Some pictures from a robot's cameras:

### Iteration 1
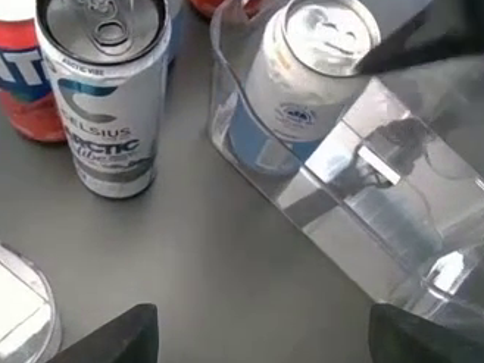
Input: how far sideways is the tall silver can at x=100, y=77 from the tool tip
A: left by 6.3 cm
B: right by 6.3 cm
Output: A

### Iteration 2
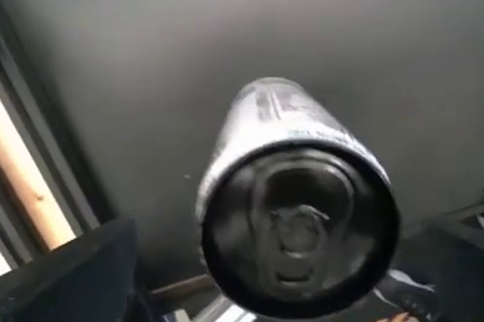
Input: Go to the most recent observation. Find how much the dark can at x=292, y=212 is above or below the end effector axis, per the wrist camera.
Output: up by 0.5 cm
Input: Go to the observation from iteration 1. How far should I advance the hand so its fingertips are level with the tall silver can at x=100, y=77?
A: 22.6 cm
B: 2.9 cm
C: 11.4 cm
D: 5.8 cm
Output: C
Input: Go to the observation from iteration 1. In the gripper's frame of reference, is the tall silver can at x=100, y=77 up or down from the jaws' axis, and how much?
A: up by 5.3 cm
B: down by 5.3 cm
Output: A
